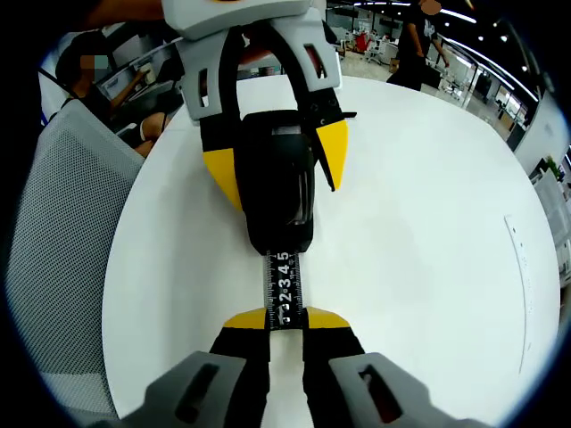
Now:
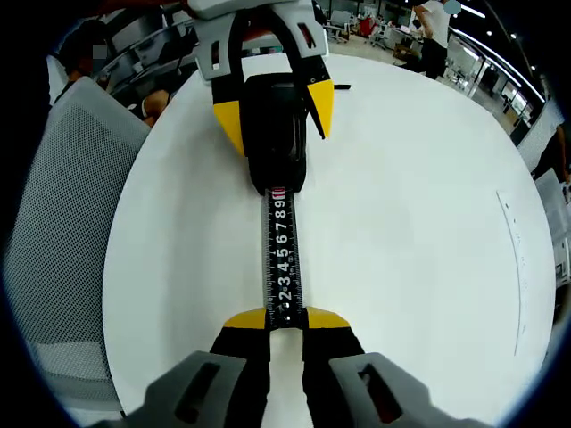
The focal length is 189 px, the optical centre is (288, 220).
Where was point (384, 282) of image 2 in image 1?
[393, 337]
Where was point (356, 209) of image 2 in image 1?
[366, 263]
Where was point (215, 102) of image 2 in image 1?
[205, 149]
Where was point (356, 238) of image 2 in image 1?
[366, 296]
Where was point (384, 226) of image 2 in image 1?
[396, 278]
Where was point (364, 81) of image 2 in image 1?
[367, 104]
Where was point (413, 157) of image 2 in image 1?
[424, 192]
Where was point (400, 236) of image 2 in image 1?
[411, 287]
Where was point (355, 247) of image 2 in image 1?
[365, 305]
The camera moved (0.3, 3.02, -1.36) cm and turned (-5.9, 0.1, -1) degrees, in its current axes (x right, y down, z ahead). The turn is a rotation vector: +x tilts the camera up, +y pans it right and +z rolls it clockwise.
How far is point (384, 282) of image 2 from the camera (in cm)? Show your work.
Match in image 1: (393, 337)
Lens distortion: too large to triangulate
Estimated depth ~ 12.8 cm
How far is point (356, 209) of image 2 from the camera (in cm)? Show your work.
Match in image 1: (366, 263)
Lens distortion: too large to triangulate
Estimated depth ~ 15.4 cm
